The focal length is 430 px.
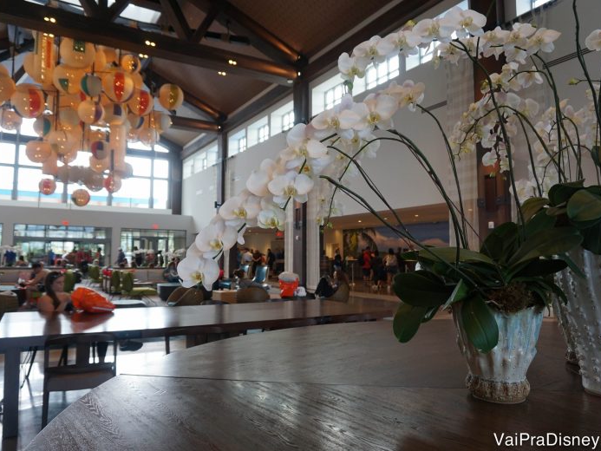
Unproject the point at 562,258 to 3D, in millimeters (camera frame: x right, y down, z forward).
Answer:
(460, 57, 752)

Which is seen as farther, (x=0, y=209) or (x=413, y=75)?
(x=0, y=209)

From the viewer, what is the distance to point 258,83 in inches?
532

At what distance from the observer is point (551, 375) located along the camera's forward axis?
0.97 metres

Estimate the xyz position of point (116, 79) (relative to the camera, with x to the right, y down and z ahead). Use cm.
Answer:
(-290, -230, 671)

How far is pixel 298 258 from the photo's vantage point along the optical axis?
37.6 feet

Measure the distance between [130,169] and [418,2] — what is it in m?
6.79

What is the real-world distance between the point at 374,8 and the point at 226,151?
336 inches

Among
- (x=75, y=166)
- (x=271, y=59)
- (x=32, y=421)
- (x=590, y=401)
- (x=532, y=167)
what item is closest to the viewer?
(x=590, y=401)

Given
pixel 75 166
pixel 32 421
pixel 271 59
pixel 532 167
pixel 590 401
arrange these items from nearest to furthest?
pixel 590 401 < pixel 532 167 < pixel 32 421 < pixel 75 166 < pixel 271 59

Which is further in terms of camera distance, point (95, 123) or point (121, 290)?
point (121, 290)

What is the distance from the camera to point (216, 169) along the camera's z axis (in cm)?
1687

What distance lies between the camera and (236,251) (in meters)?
15.8

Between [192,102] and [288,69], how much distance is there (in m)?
5.85

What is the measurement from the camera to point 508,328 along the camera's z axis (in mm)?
768

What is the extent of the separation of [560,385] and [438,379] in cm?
24

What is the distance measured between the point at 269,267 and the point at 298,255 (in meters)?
6.54

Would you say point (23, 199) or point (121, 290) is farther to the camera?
point (23, 199)

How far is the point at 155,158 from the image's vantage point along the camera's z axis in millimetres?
20729

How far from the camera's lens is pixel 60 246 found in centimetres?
1804

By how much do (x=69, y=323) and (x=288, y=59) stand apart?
992cm

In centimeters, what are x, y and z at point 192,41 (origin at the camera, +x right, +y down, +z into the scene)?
(-247, -420, 971)

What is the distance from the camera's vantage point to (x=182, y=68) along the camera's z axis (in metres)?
14.2
